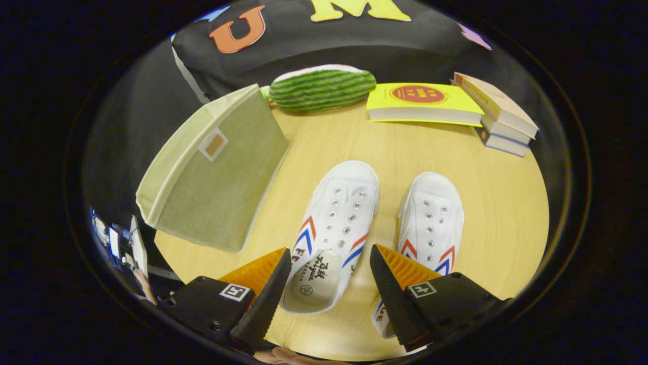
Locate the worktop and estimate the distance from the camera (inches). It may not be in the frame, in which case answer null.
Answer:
(445,167), 9 inches
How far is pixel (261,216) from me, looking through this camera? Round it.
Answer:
Around 10 inches
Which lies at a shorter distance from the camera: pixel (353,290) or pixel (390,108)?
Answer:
Pixel (353,290)
